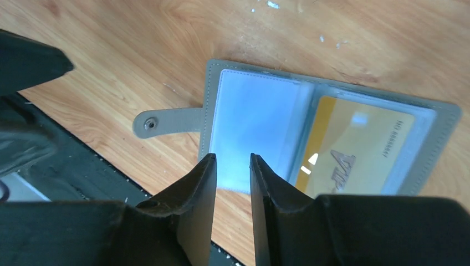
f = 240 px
Query: Determine if the yellow credit card is positioned left of the end effector.
Result: no
Query: how far ahead of the gripper tips is the card holder at [256, 117] along its axis
Result: 1.3 in
Query: Left of the end effector or right of it, where's the card holder at [256, 117]?
Result: right
Query: how far forward must the claw go to be level with the yellow credit card
Result: 0.5 in
